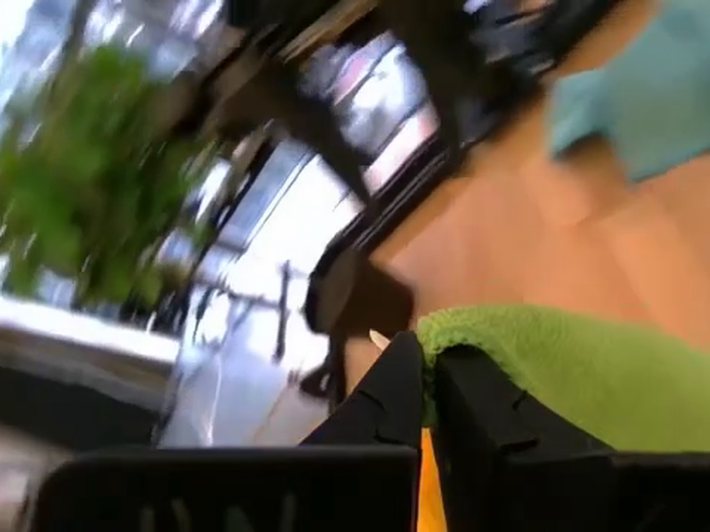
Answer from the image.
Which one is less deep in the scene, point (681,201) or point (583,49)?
Point (681,201)
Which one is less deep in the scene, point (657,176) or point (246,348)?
Point (657,176)
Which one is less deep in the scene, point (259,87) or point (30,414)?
Point (259,87)
